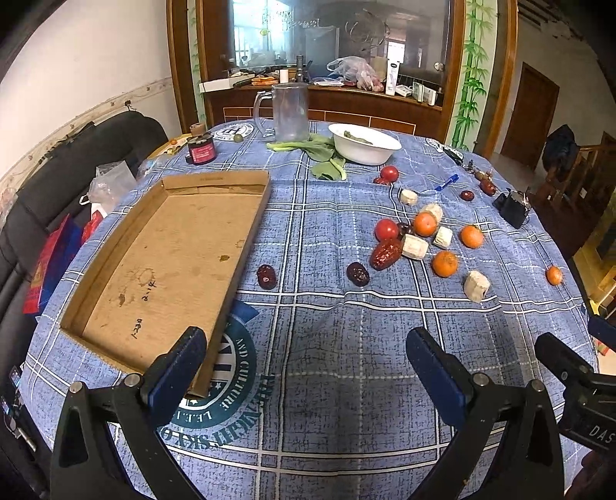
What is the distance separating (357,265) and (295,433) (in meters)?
0.170

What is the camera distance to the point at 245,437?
0.464ft

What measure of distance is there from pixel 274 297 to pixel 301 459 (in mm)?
153

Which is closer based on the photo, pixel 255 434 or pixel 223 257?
pixel 255 434

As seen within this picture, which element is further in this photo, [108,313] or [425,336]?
[108,313]

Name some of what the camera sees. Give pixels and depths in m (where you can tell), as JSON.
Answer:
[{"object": "dark sofa", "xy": [77, 161]}, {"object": "shallow cardboard tray", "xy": [238, 246]}, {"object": "clear jug", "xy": [288, 111]}, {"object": "white bowl", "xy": [366, 148], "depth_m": 0.385}, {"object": "dark jar", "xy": [200, 149], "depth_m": 0.423}]

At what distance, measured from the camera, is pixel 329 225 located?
303mm

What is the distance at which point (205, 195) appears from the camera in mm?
358

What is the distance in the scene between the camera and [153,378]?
0.061 m

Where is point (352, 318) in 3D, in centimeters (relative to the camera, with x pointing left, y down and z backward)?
(-4.3, 5.6, -21.6)

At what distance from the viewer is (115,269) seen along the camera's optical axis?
24.9cm

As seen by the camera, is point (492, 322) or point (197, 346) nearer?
point (197, 346)

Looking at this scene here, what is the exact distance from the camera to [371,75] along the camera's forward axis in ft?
2.459

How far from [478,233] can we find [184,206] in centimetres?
45.1

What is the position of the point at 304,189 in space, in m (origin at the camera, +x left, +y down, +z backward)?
(0.004, -0.110, -0.365)

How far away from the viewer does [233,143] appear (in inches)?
20.69

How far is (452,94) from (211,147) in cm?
94.8

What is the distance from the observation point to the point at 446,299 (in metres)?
0.230
